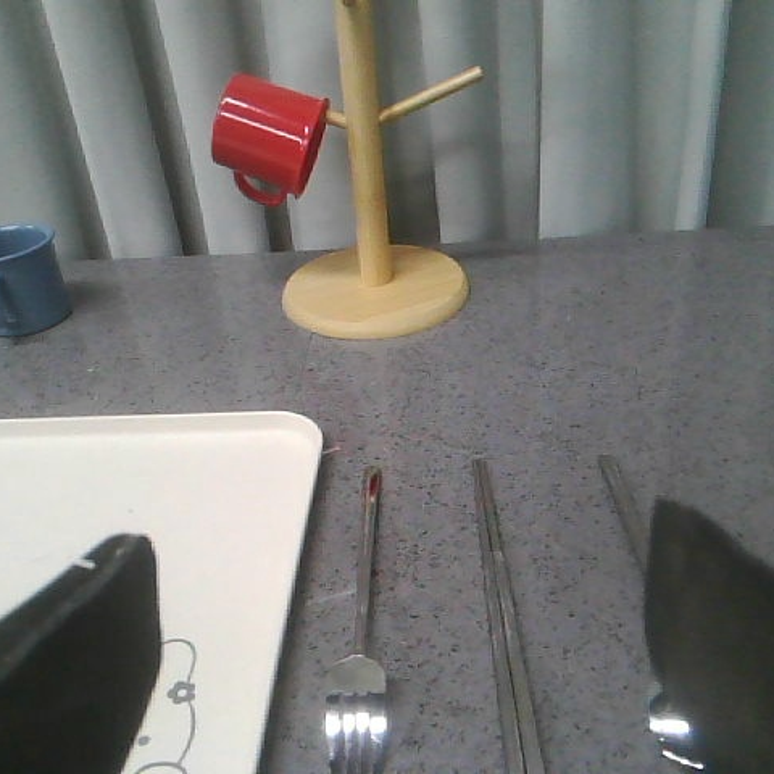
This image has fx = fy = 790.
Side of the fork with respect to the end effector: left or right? Left
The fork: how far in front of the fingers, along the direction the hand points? 6.5 in
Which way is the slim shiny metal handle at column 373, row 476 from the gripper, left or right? Left
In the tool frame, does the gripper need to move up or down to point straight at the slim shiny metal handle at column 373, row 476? Down
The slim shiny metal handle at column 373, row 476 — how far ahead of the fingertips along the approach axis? 11.8 in
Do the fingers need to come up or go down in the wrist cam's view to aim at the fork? Down
